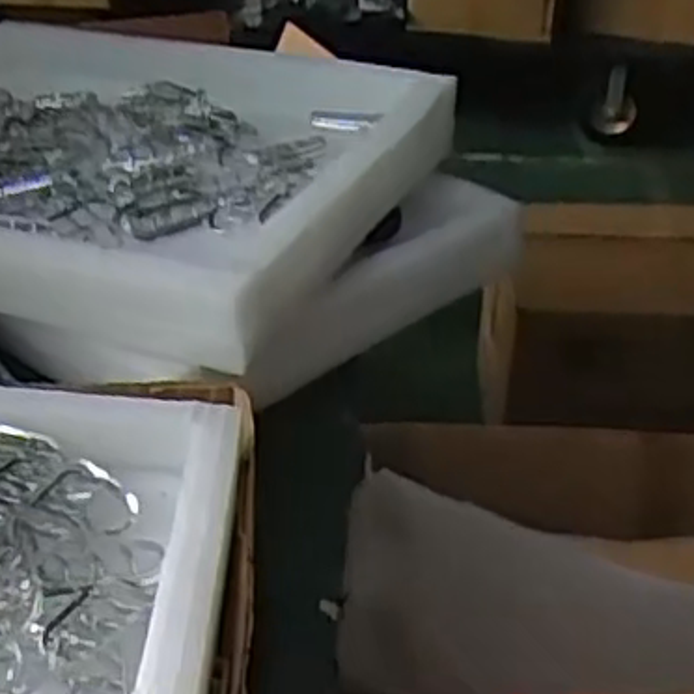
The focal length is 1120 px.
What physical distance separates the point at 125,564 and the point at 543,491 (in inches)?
33.61

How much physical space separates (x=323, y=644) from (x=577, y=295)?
2.916 ft

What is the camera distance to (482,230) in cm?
67.6

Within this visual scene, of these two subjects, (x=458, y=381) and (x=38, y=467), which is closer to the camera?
(x=38, y=467)

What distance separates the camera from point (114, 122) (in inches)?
27.47

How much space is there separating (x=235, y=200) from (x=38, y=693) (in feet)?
1.080

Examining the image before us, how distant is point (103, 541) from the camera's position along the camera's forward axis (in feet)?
1.353

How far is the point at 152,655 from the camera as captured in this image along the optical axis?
33.5 cm

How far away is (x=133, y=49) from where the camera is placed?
77.5 cm

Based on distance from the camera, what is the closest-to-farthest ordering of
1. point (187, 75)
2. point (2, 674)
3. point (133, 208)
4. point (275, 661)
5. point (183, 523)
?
point (2, 674)
point (183, 523)
point (133, 208)
point (187, 75)
point (275, 661)

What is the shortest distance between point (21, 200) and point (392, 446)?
2.066 ft

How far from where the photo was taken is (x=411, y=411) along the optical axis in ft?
5.770

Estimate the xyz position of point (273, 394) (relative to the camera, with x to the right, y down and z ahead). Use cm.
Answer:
(-3.9, 2.5, 58.7)

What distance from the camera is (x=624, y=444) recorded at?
1193mm

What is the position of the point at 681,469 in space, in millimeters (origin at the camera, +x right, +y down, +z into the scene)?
(353, 130, 1199)

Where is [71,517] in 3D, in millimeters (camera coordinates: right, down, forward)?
(-106, 66, 423)

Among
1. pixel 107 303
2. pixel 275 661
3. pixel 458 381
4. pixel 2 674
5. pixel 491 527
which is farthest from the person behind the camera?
pixel 458 381

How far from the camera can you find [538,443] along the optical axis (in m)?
1.188

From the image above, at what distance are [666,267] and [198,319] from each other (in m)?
1.303

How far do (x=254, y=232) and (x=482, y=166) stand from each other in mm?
2393

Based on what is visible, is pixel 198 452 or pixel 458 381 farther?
pixel 458 381

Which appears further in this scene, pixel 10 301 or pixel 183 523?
pixel 10 301

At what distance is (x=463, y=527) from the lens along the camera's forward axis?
39.31 inches
